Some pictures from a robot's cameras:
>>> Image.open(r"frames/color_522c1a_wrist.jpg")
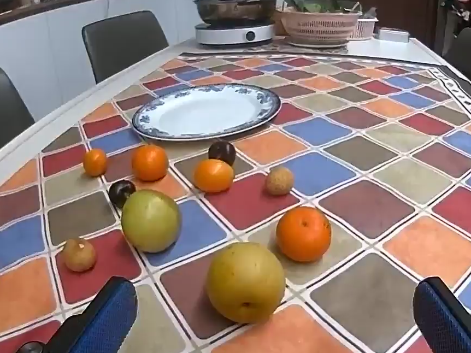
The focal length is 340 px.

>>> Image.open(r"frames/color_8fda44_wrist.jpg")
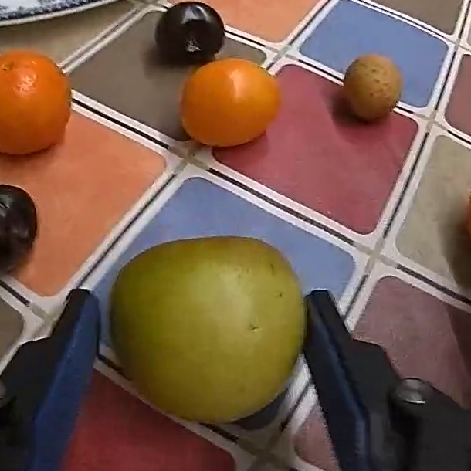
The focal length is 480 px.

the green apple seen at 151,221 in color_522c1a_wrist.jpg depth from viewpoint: 9.1 inches
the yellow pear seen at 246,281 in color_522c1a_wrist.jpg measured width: 1.8 inches
